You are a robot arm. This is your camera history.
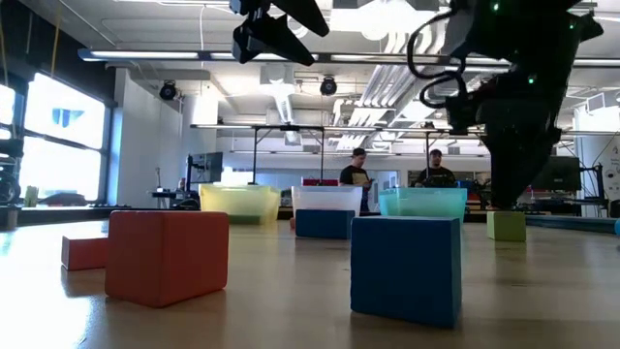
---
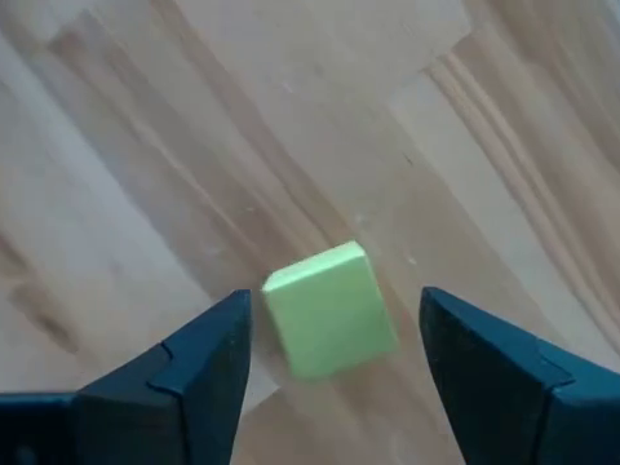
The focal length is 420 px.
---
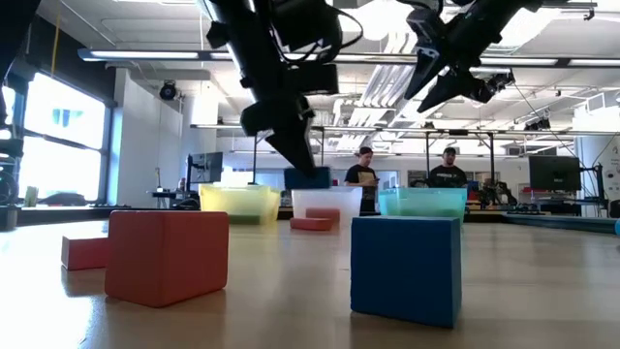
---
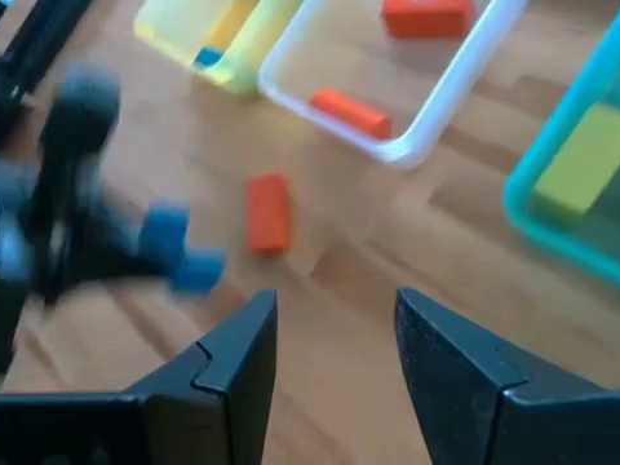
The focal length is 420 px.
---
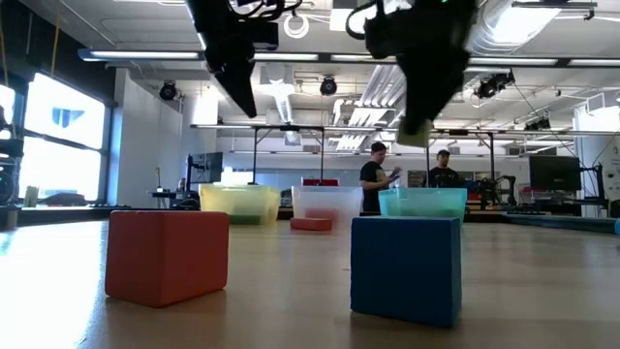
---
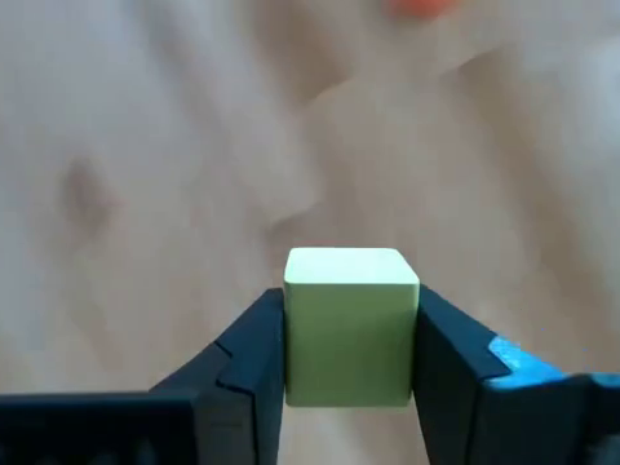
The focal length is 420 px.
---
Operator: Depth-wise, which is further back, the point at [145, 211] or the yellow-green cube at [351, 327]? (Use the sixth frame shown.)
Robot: point at [145, 211]
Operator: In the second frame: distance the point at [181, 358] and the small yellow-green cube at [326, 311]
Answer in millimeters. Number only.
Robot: 54
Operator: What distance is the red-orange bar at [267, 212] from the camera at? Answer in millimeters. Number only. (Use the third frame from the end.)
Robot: 334
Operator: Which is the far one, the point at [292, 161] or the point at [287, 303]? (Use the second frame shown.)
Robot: point at [292, 161]
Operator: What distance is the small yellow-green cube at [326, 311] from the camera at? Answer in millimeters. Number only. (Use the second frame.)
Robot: 116
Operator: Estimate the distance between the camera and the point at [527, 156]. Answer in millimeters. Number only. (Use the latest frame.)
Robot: 230
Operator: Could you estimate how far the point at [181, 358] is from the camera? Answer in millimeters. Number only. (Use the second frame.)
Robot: 68
